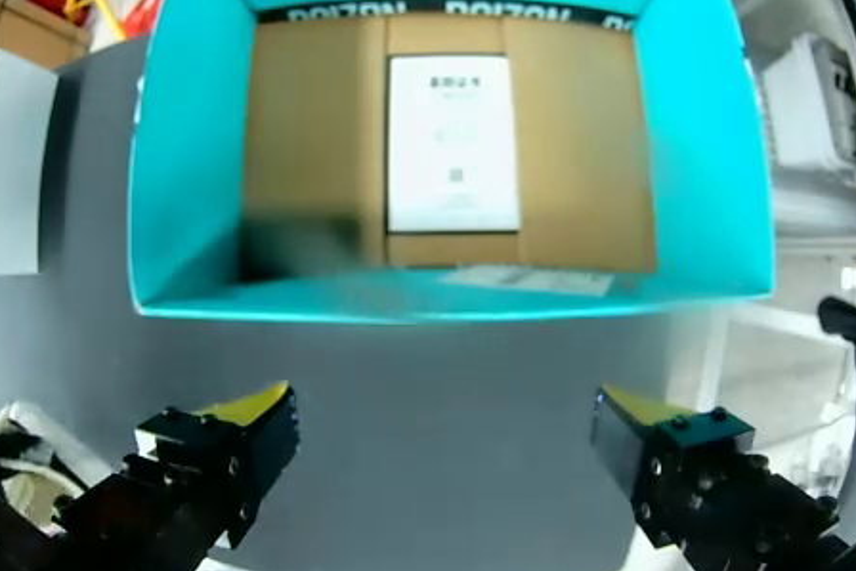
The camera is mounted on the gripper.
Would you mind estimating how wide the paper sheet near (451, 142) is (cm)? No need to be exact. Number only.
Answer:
11
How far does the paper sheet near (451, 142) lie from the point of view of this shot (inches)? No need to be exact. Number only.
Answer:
14
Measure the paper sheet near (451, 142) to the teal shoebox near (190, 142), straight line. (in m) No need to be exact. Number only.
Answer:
0.22
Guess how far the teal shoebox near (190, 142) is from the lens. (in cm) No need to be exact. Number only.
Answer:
25
